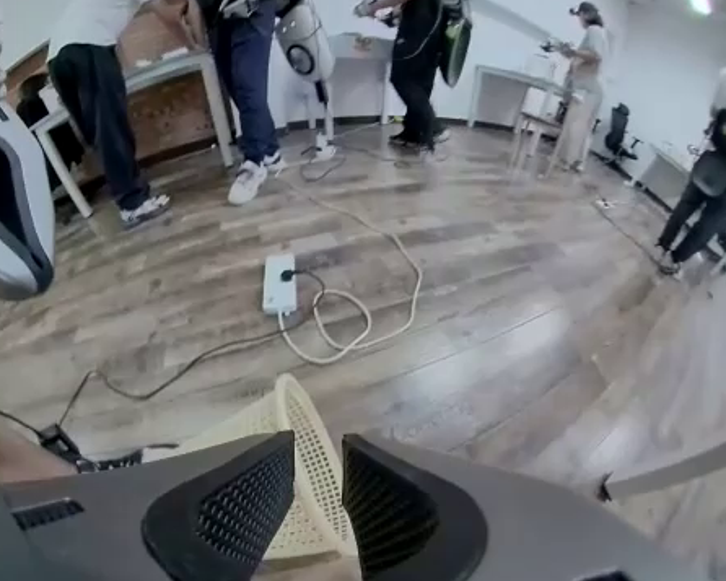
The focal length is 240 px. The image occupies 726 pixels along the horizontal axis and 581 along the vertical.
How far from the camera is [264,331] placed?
2.022 ft

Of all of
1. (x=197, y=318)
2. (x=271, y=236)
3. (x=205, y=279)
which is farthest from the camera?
(x=271, y=236)

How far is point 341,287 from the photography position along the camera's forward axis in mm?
739

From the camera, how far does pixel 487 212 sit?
112.4 centimetres

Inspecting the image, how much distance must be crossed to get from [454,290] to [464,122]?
8.403ft

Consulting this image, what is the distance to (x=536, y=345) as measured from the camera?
2.127 ft

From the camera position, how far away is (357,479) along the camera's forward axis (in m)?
0.087

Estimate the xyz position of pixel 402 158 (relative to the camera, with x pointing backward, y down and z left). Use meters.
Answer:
(-1.487, -0.833, -0.268)

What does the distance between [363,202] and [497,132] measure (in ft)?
8.117

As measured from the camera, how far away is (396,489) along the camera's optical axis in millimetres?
65

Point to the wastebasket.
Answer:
(318, 480)

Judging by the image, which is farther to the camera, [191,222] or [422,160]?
[422,160]

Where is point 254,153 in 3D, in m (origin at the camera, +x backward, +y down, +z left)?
(-1.092, -0.709, 0.524)

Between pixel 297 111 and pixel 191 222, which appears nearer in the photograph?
pixel 191 222

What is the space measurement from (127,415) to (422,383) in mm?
760

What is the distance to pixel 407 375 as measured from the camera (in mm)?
568

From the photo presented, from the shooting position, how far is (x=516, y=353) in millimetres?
626

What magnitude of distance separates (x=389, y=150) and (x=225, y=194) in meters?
1.094
